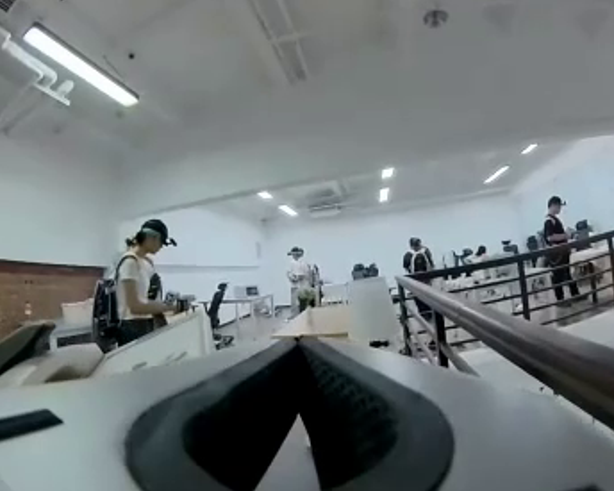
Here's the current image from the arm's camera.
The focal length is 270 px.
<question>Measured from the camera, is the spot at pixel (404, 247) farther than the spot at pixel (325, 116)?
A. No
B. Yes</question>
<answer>B</answer>
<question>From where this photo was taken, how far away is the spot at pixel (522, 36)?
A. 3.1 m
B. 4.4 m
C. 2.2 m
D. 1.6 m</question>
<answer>C</answer>
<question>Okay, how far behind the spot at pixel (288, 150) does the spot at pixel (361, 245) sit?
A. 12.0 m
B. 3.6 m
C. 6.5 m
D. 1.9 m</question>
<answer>B</answer>
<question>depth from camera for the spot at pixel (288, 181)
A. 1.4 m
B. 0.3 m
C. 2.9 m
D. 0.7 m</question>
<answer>C</answer>
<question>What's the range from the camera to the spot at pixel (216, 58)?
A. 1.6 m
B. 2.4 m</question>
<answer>B</answer>
